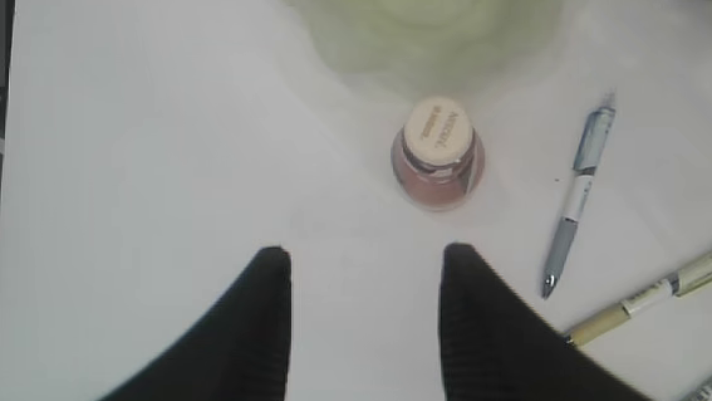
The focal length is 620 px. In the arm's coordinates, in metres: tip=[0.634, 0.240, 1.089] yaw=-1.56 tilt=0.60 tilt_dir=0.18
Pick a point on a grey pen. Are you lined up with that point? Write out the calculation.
Grey pen: at (599, 122)
Where the gripper would land, going straight down: (412, 272)
Offset right in the image ~ 0.131 m
Offset up in the image ~ 0.104 m
Image right, in the arm's axes = (cos(yaw), sin(yaw)) = (cos(-1.56), sin(-1.56)) = (0.011, -1.000)
Image up, in the arm's axes = (-sin(yaw), cos(yaw)) = (1.000, 0.011)
Move = offset right * image right + offset up * image up = 0.131 * (0.011, -1.000) + 0.104 * (1.000, 0.011) = (0.105, -0.130) m
Goal = tip + move = (0.634, 0.240) + (0.105, -0.130) = (0.739, 0.110) m
Distance to move = sqrt(0.105**2 + (-0.130)**2) = 0.167 m
Lined up (within 0.02 m)? 0.167 >= 0.02, so no
